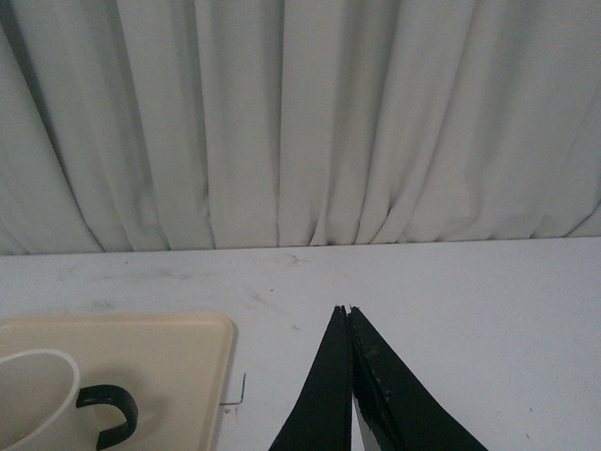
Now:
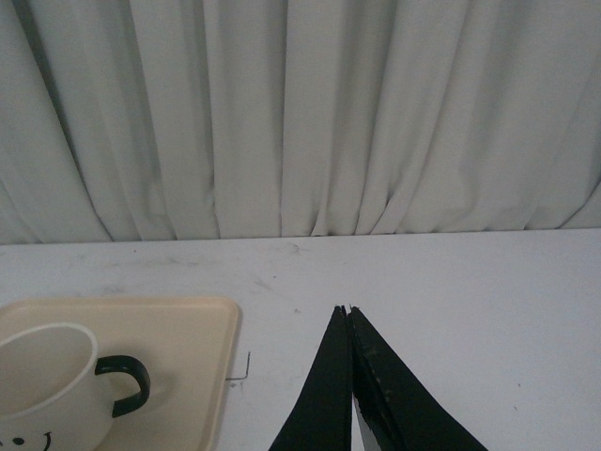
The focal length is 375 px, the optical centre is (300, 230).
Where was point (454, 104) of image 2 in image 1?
[459, 110]
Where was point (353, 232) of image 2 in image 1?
[353, 242]
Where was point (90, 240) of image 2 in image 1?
[80, 250]
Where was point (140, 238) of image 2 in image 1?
[132, 248]
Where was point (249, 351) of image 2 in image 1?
[244, 373]
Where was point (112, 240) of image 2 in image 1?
[103, 250]
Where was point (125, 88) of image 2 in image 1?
[113, 94]
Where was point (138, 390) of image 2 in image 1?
[124, 420]
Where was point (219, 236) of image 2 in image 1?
[214, 246]
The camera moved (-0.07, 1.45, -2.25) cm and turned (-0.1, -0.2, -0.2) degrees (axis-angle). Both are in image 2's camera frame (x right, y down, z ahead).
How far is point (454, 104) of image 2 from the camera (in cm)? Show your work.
In image 1: (459, 110)
Lens distortion: small
Corrected for the turn = (459, 110) rotated by (0.1, 0.2, 0.2) degrees = (461, 110)
Disparity in x = 461 - 454 = 7 px, too small to triangulate
Depth by eye: about 49.4 cm
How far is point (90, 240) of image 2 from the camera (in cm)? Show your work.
In image 1: (80, 250)
Lens distortion: small
Corrected for the turn = (80, 250) rotated by (0.1, 0.2, 0.2) degrees = (82, 249)
Disparity in y = 249 - 240 = 9 px, too small to triangulate
Depth by eye: about 60.0 cm
